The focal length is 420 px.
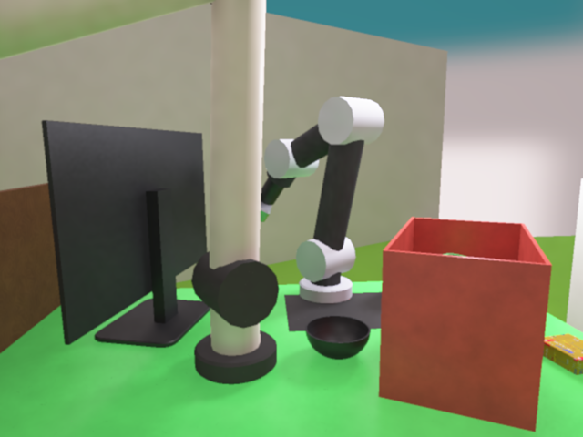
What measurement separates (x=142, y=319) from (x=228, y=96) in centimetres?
51.9

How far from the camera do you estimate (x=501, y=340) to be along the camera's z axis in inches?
20.99

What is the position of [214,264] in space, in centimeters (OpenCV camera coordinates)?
(-12.0, 7.2, 65.3)

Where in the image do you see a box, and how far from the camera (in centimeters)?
(565, 351), 68.6 centimeters

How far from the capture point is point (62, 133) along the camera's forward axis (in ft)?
1.949

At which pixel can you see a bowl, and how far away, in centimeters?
(337, 333), 78.5 centimeters

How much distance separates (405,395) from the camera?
595mm

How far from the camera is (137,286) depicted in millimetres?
792

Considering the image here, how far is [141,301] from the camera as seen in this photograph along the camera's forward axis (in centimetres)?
100.2

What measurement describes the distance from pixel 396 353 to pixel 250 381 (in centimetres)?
23.2

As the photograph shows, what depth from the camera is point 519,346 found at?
1.724 ft

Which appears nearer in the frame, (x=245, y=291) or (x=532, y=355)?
(x=532, y=355)

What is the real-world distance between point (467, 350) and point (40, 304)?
0.840 metres

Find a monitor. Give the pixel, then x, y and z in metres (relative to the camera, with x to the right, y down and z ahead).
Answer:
(125, 228), at (-0.298, 0.019, 0.750)

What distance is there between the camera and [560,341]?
0.722m

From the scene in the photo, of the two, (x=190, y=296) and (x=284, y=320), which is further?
(x=190, y=296)

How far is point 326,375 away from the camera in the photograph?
0.671 m

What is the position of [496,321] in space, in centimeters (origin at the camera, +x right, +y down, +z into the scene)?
(26.1, 13.1, 53.2)

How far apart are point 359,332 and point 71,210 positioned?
0.521 meters

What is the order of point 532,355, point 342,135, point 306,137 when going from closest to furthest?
point 532,355, point 342,135, point 306,137
